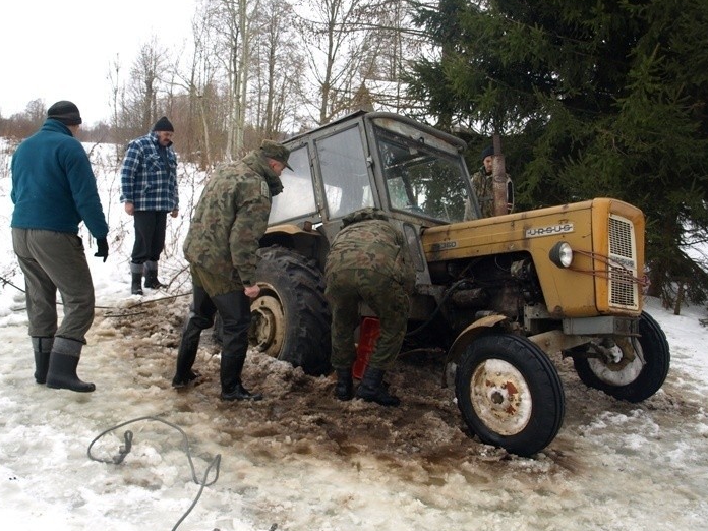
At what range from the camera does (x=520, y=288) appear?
3853 millimetres

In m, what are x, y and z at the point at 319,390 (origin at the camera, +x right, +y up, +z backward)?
(-0.25, -0.91, -4.04)

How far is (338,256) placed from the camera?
3721 mm

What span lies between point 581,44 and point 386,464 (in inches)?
254

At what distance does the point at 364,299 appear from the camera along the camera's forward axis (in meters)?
3.71

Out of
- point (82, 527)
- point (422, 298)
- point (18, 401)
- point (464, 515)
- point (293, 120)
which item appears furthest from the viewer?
point (293, 120)

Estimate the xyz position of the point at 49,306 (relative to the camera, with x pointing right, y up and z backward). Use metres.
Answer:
(-1.99, -0.27, -3.60)

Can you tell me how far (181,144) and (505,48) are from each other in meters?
15.2

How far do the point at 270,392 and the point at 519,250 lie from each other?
77.6 inches

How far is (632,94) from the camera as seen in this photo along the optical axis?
6.42m

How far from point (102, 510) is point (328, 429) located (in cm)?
144

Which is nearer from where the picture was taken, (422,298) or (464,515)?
(464,515)

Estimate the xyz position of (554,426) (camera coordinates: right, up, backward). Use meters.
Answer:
(1.10, -0.89, -3.05)

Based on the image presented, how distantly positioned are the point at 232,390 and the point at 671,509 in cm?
259

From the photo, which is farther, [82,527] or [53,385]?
[53,385]

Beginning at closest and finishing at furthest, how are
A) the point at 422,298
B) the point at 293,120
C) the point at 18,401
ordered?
the point at 18,401 < the point at 422,298 < the point at 293,120

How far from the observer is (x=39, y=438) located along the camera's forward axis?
9.13ft

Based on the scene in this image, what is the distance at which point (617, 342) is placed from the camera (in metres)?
3.91

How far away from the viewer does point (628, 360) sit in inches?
169

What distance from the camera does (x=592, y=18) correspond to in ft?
23.1

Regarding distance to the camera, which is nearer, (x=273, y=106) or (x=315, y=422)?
(x=315, y=422)

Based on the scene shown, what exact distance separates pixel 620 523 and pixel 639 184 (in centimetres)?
544

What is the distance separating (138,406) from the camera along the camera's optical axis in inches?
133
